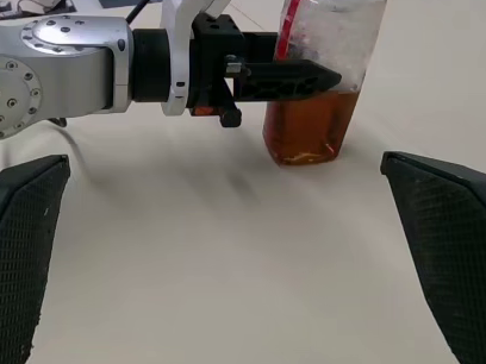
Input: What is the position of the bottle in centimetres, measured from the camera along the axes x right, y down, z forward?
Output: 9.5, -6.9, 28.8
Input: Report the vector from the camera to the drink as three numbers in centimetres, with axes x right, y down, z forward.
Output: 8.9, 0.4, 33.6
